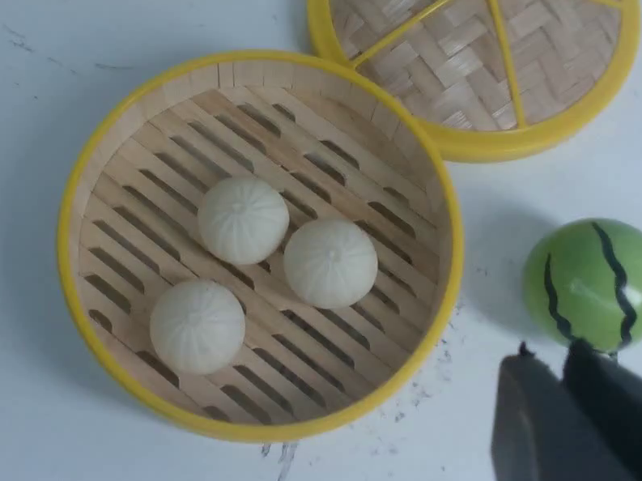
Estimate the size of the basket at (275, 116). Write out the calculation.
Physical span ~ 21.7 cm
Edges: (68, 306), (450, 185)
Span in pixels = sqrt((450 - 68)**2 + (306 - 185)**2) = 401 px
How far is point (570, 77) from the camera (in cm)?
45.6
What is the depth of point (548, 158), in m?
0.469
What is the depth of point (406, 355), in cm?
40.7
